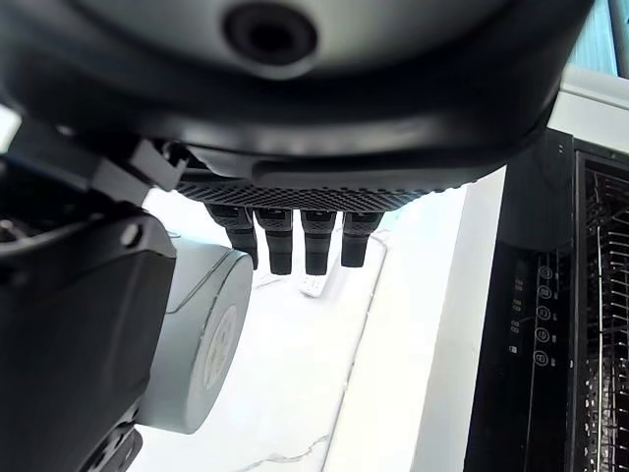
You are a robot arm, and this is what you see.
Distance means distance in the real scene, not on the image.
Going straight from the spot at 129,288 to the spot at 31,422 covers 3 centimetres.
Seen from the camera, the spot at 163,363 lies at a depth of 10 centimetres.
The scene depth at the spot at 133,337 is 7 centimetres.
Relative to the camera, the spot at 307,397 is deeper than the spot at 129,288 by 43 centimetres.
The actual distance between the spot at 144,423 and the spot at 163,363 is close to 2 centimetres.
